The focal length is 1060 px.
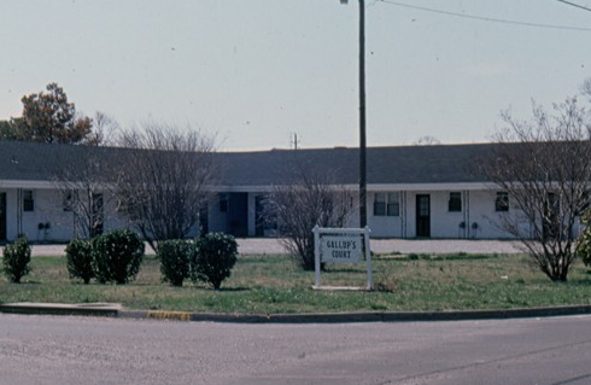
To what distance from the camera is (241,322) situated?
55.0ft

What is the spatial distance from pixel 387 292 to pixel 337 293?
3.38 ft

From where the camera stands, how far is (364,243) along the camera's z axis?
22.2 meters

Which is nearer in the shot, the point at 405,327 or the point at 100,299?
the point at 405,327

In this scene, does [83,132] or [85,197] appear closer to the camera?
[85,197]

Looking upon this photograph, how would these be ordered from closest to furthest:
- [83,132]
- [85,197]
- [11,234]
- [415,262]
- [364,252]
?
[364,252] < [415,262] < [85,197] < [11,234] < [83,132]

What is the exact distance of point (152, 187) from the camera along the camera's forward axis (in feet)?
109

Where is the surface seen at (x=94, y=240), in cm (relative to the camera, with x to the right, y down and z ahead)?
(-447, 107, 2345)

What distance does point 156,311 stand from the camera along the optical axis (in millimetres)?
17388

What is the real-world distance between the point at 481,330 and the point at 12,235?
1380 inches

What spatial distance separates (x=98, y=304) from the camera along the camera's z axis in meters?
18.4

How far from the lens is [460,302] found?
1829cm

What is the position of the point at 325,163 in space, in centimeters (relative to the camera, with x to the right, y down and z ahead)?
(152, -149, 5480)

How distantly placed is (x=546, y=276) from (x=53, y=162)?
3004 centimetres

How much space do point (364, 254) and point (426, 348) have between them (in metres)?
9.35

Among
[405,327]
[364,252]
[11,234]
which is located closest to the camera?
[405,327]

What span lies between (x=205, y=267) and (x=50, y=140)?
55600 mm

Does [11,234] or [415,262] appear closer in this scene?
[415,262]

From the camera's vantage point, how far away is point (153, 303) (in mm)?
18307

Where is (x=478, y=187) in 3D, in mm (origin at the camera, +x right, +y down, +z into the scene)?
(8529, -218, 49716)

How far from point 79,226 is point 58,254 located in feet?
28.3

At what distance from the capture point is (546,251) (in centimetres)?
2370

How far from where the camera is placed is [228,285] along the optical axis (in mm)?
22415
